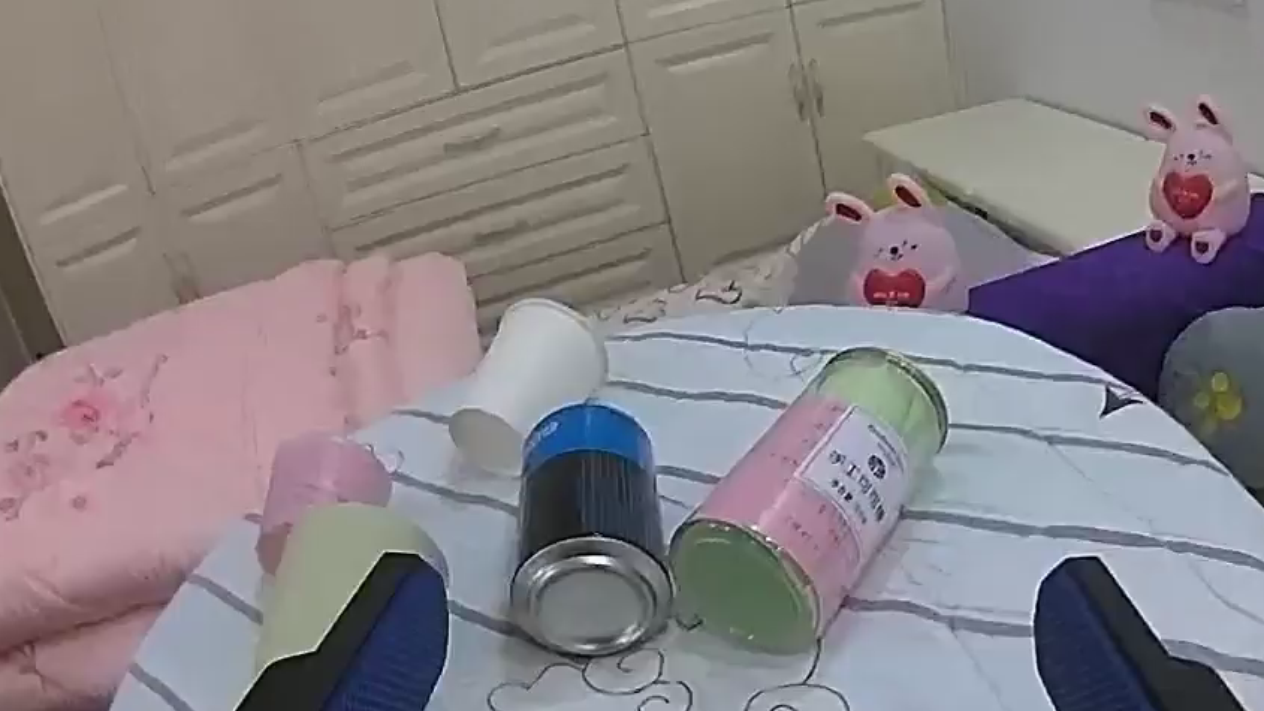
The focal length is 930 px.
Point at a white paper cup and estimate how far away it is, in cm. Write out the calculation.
Position in the image: (542, 361)
Edge pixels: (488, 472), (573, 310)
Span in the image = √((573 − 488)² + (472 − 310)²) = 183 px
Real span ≈ 10.6 cm
Distance = focal length × real span / span in the image = 930 × 10.6 / 183 = 53.9 cm
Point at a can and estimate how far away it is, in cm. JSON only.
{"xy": [591, 584], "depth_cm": 34.8}
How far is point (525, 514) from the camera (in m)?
0.376
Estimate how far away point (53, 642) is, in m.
0.786
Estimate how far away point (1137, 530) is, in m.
0.352
